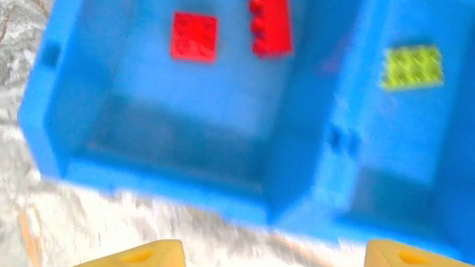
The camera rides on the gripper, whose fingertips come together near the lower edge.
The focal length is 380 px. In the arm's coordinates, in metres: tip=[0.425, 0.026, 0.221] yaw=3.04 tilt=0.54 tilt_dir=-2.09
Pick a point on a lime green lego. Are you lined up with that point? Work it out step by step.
Lime green lego: at (413, 67)
Spot straight below the gripper: (217, 180)
Gap right in the picture: about 0.166 m
Gap up in the picture: about 0.088 m
Picture right, in the arm's axes = (cos(yaw), sin(yaw)) = (cos(3.04), sin(3.04)) = (-0.995, 0.101)
Picture up, in the arm's axes = (-sin(yaw), cos(yaw)) = (-0.101, -0.995)
Move = gap right * picture right + gap up * picture up = 0.166 * (-0.995, 0.101) + 0.088 * (-0.101, -0.995) = (-0.174, -0.071) m
Target = tip + move = (0.425, 0.026) + (-0.174, -0.071) = (0.251, -0.045) m
Length of the move = sqrt((-0.174)^2 + (-0.071)^2) = 0.188 m
Lined up (within 0.02 m)? 0.188 >= 0.02, so no
